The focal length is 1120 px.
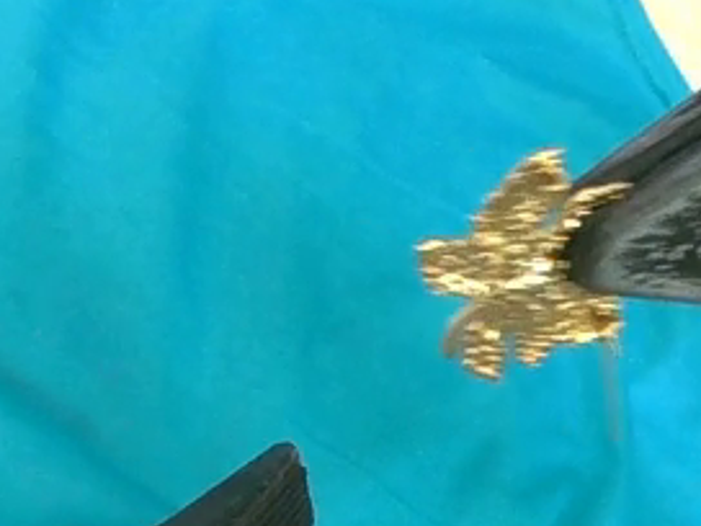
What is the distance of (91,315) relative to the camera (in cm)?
39.2

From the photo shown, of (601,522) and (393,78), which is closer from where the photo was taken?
(601,522)

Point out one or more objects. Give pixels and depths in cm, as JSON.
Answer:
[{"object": "brooch", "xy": [511, 264], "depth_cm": 17.6}]

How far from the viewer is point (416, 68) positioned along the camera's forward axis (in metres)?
0.493

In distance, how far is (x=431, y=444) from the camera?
1.396ft

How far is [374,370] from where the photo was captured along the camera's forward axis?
428mm

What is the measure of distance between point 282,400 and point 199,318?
4.1cm

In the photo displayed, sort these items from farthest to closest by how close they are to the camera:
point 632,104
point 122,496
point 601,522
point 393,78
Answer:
point 632,104, point 393,78, point 601,522, point 122,496

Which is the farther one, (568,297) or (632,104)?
(632,104)

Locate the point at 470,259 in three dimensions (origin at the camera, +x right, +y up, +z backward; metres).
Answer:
(0.019, 0.001, -0.175)

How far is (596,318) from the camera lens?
18.7 centimetres

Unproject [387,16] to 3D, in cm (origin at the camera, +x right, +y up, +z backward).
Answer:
(1.9, 10.7, -49.6)

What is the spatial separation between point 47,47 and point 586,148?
0.238 m

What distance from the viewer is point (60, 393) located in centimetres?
37.7

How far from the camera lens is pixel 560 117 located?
20.48 inches

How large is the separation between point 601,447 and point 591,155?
144 millimetres

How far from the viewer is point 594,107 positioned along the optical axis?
20.95 inches
